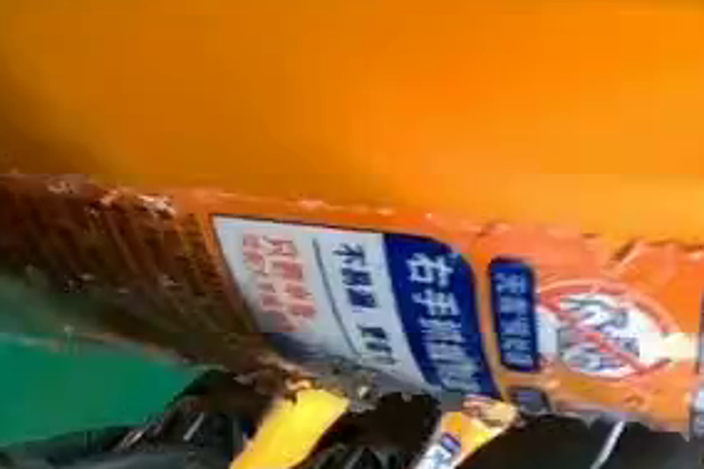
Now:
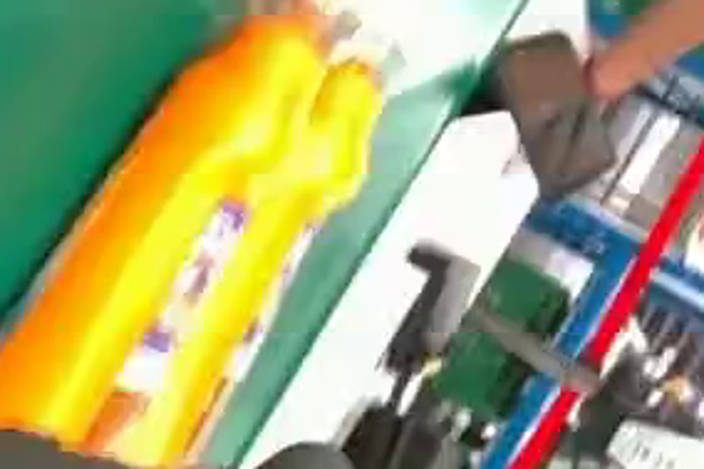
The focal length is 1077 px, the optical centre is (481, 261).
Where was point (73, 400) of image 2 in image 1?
out of view
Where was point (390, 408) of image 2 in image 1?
out of view
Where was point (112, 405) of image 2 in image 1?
out of view
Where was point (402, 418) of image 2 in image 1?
out of view
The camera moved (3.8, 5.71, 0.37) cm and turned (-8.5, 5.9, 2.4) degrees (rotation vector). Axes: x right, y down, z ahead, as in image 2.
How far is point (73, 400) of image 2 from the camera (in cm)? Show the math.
Match in image 1: out of view, so can't triangulate
Depth ~ 46.2 cm
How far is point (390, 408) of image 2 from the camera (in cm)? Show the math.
Match in image 1: out of view, so can't triangulate
Depth ~ 126.5 cm
